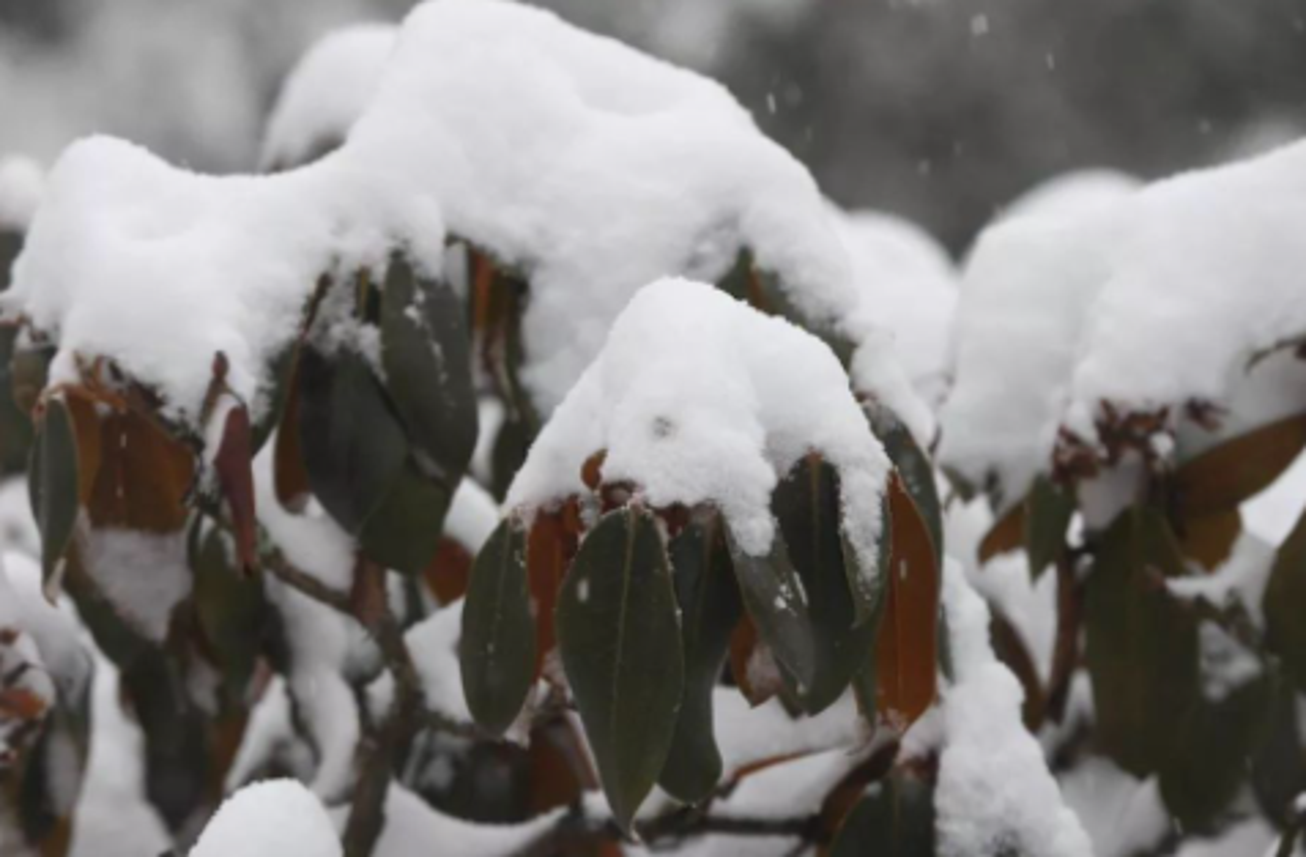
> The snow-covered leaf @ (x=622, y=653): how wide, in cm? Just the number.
4.3
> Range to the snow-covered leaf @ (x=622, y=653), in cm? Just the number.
103.8
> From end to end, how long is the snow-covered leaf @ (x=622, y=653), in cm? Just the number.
11.5
